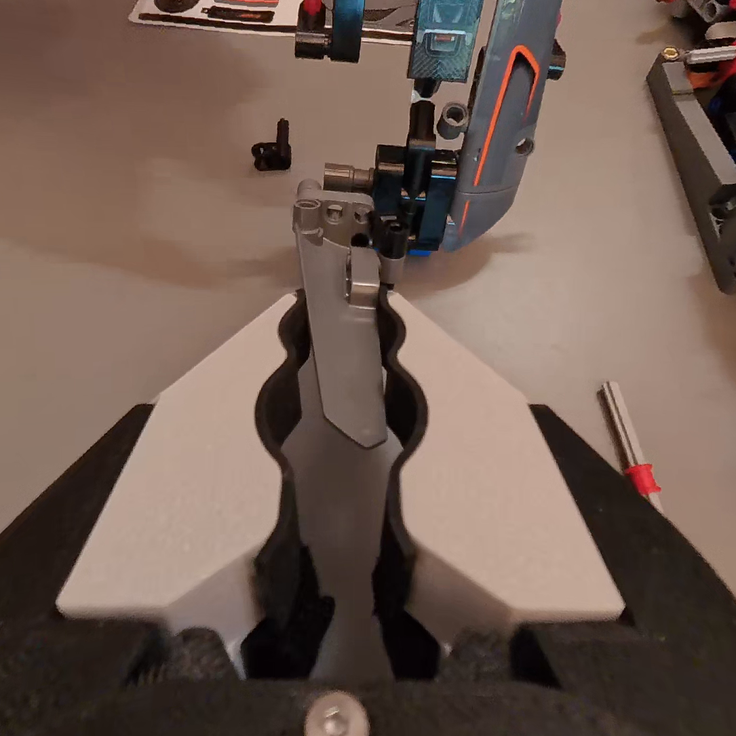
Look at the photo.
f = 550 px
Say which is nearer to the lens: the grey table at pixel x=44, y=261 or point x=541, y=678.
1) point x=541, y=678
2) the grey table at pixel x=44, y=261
1) point x=541, y=678
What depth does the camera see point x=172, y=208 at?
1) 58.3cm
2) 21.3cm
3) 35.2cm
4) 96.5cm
2) 21.3cm
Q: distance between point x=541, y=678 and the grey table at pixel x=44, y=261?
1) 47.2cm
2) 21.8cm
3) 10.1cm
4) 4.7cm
2) 21.8cm
